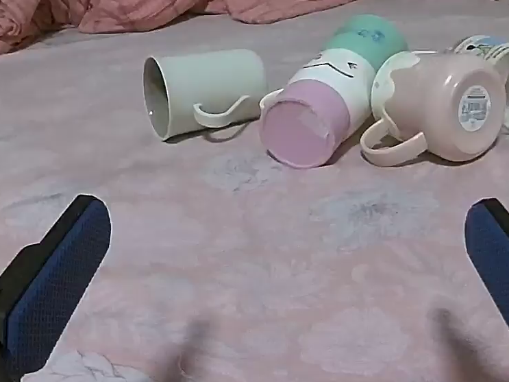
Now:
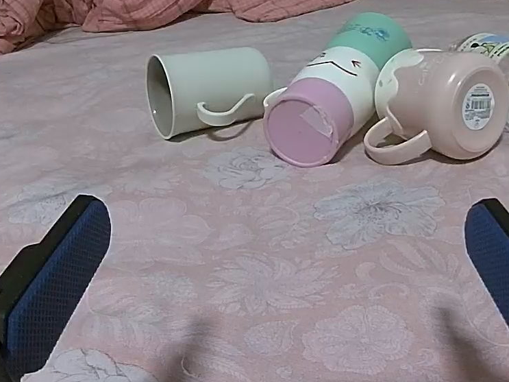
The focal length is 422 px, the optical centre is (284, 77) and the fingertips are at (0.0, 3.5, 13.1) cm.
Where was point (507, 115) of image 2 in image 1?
[503, 117]
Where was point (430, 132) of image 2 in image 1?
[426, 134]
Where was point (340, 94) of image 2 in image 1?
[337, 96]
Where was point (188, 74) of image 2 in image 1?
[185, 75]
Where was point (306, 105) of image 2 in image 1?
[303, 107]
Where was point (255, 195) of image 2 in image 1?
[252, 197]
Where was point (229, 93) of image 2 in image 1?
[225, 95]
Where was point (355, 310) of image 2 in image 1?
[352, 312]
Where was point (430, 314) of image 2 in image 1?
[427, 316]
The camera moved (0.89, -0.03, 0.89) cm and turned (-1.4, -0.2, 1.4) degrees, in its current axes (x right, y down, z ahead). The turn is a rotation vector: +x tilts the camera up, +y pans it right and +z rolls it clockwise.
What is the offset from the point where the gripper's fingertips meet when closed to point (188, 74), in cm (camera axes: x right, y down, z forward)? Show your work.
Same point in image 1: (185, 75)
Lens distortion: small
Corrected for the turn = (185, 75) rotated by (1.4, 0.2, -1.4) degrees = (186, 67)
Disparity in y = 67 − 74 = -7 px, too small to triangulate
Depth ≈ 37.3 cm
Right of the camera = (x − centre x) × depth ÷ focal length = (188 − 284) × 37.3 ÷ 422 = -8.5 cm
Down from the camera = (y − centre y) × depth ÷ focal length = (74 − 77) × 37.3 ÷ 422 = -0.3 cm
Offset = (right, down, depth) − fingertips = (-8.5, -0.3, 37.3) − (0.0, 3.5, 13.1) = (-8.5, -3.8, 24.2) cm
Between the fingers? no
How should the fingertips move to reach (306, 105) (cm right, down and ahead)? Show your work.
Same point in image 1: (303, 107)
Lens distortion: small
Corrected for the turn = (303, 107) rotated by (1.4, 0.2, -1.4) degrees = (305, 96)
Disparity in y = 96 − 105 = -9 px, too small to triangulate
Depth ≈ 31.5 cm
Right of the camera = (x − centre x) × depth ÷ focal length = (306 − 284) × 31.5 ÷ 422 = 1.6 cm
Down from the camera = (y − centre y) × depth ÷ focal length = (105 − 77) × 31.5 ÷ 422 = 2.1 cm
Offset = (right, down, depth) − fingertips = (1.6, 2.1, 31.5) − (0.0, 3.5, 13.1) = (1.6, -1.4, 18.4) cm
Between the fingers? no
